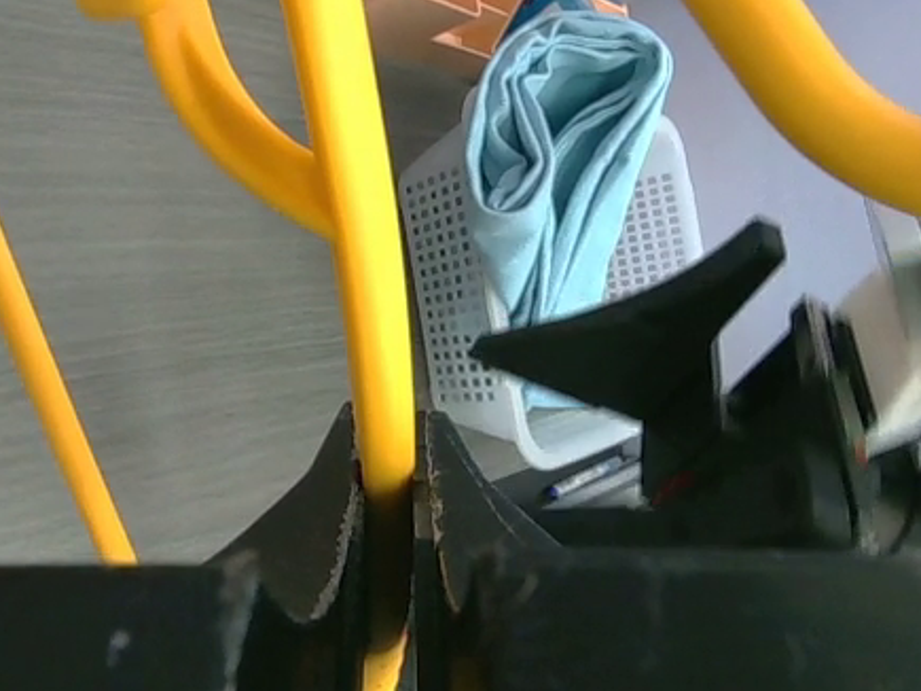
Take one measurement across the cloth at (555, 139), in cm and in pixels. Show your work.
True span ≈ 19.0 cm
Opposite edges: (505, 301), (595, 14)
Span in pixels = √((595 − 505)² + (301 − 14)²) = 301 px
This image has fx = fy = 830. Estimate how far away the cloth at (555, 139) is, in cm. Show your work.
Depth = focal length × true span / span in pixels = 830 × 19.0 / 301 = 52.4 cm
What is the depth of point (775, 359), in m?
0.291
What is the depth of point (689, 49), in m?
0.832
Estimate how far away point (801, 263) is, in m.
0.780
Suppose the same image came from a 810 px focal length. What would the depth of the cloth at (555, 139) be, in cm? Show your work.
Depth = focal length × true span / span in pixels = 810 × 19.0 / 301 = 51.1 cm
